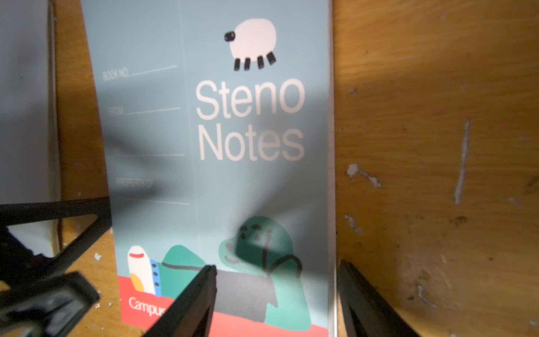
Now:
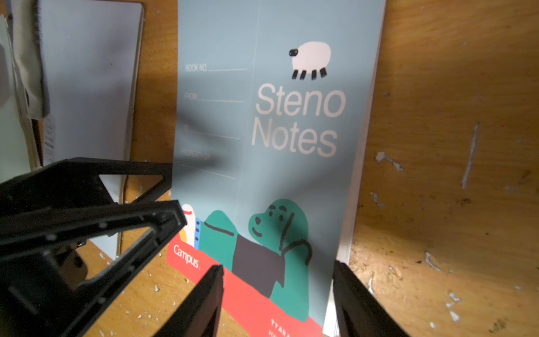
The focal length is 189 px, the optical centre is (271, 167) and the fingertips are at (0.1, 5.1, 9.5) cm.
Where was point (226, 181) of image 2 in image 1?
[179, 209]
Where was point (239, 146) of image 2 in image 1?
[186, 163]
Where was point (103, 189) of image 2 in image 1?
[11, 243]
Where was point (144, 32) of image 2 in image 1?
[57, 34]
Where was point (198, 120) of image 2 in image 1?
[129, 139]
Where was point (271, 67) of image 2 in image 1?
[206, 60]
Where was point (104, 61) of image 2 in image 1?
[14, 75]
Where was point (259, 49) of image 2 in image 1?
[187, 38]
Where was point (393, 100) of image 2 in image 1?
[361, 97]
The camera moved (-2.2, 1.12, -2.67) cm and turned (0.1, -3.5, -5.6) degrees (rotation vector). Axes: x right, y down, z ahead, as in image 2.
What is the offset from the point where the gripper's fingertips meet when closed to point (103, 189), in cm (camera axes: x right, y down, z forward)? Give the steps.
Same point in image 1: (11, 243)
Lens distortion: small
With the camera's turn undone = (11, 243) rotated by (-0.1, 3.5, 5.6) degrees = (36, 214)
Parallax in x = 36 - 103 = -67 px
Pixels from centre = 36 - 271 = -235 px
Depth = (focal length * move right - pixels from centre * move ahead) / parallax = (189 * (-2.2) - (-235) * (-2.67)) / (-67) = (-415.8 - 627.45) / (-67) = -1043.25 / (-67) = 15.6 cm
Right of the camera ≈ -14.0 cm
Down from the camera ≈ 1.7 cm
Offset = (right, down, depth) - fingertips = (-14.0, 1.7, 15.6) - (0.1, 5.1, 9.5) = (-14.1, -3.4, 6.1) cm
Between the fingers? no
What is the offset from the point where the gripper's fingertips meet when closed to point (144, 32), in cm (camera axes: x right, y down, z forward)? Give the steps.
Same point in image 1: (57, 34)
Lens distortion: small
With the camera's turn undone = (57, 34) rotated by (-0.1, 3.5, 5.6) degrees = (95, 24)
Parallax in x = 95 - 144 = -49 px
Pixels from centre = 95 - 271 = -176 px
Depth = (focal length * move right - pixels from centre * move ahead) / parallax = (189 * (-2.2) - (-176) * (-2.67)) / (-49) = (-415.8 - 469.92) / (-49) = -885.72 / (-49) = 18.1 cm
Right of the camera ≈ -12.2 cm
Down from the camera ≈ -12.1 cm
Offset = (right, down, depth) - fingertips = (-12.2, -12.1, 18.1) - (0.1, 5.1, 9.5) = (-12.3, -17.2, 8.6) cm
Between the fingers? no
